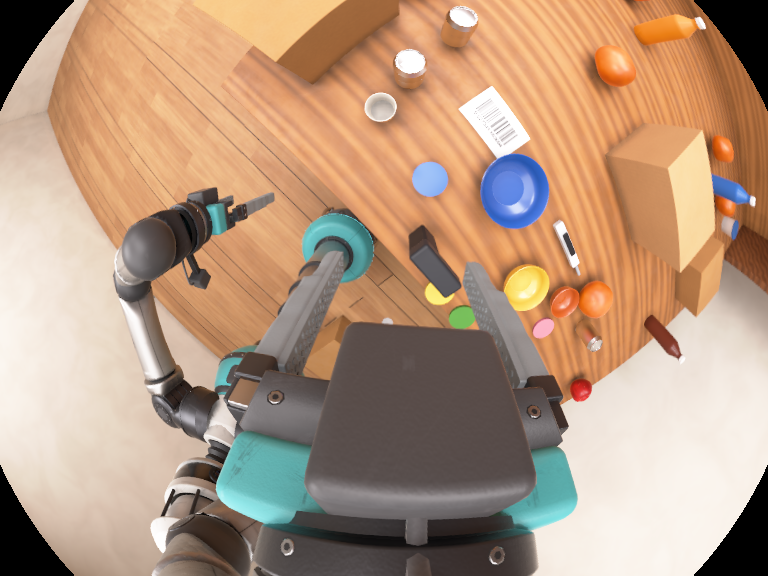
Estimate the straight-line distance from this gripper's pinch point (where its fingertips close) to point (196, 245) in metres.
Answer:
0.262

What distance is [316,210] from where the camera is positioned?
146.8cm

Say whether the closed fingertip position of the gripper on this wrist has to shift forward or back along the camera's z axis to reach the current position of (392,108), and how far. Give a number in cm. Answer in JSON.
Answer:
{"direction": "forward", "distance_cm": 30.7}

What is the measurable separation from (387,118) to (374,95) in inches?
2.80

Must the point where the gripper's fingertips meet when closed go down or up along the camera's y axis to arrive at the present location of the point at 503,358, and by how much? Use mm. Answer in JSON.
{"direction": "down", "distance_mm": 42}

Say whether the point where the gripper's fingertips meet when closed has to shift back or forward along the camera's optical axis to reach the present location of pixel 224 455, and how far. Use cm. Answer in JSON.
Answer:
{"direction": "forward", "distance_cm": 15.7}

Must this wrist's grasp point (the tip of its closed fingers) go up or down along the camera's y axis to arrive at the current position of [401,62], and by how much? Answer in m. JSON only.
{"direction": "up", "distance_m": 0.403}

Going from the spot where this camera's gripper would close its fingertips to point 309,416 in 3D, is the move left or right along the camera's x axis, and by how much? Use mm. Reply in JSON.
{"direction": "left", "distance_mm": 31}

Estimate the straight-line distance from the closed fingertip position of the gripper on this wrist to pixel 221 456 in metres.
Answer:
0.467

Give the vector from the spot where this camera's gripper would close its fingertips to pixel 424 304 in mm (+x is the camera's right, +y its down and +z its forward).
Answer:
(268, 128, 1585)

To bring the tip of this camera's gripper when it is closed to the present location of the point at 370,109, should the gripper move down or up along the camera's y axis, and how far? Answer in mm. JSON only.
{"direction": "up", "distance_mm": 387}

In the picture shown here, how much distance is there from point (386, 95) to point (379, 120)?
71 mm

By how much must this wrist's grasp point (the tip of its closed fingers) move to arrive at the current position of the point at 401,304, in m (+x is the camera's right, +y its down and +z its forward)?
(0.108, 0.128, 1.599)

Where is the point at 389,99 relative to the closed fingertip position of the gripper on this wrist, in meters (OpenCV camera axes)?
(-0.002, -0.393, 0.278)

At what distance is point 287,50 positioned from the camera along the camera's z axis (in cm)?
27.3

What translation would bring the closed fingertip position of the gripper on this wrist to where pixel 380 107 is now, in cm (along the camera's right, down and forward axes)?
(-2.2, -39.3, 30.8)

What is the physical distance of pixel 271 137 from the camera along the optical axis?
1240 millimetres

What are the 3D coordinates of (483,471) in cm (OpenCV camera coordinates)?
(1.3, 2.3, 2.5)

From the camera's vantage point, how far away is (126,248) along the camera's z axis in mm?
160

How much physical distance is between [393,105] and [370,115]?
0.186 feet
